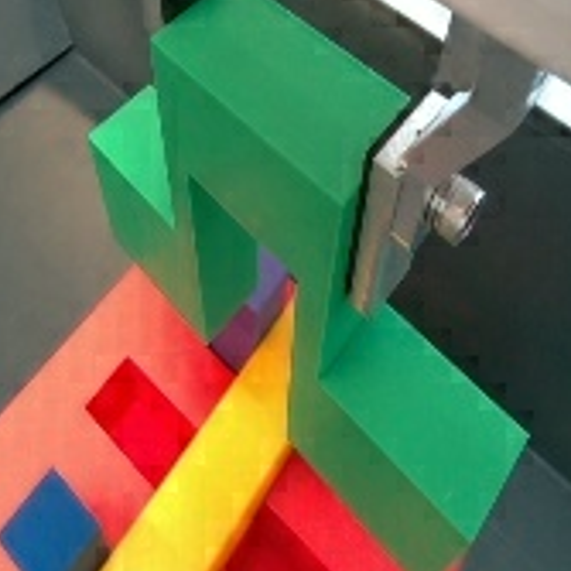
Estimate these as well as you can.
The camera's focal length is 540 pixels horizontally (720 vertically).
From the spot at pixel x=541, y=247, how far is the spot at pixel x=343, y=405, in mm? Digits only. 204
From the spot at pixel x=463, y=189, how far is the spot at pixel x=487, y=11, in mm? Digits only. 42
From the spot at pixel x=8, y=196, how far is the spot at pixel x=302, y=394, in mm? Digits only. 345
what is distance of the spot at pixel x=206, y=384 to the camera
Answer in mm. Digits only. 307
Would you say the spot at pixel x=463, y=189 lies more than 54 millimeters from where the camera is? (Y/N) Y
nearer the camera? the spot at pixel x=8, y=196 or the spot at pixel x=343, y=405 spot at pixel x=343, y=405
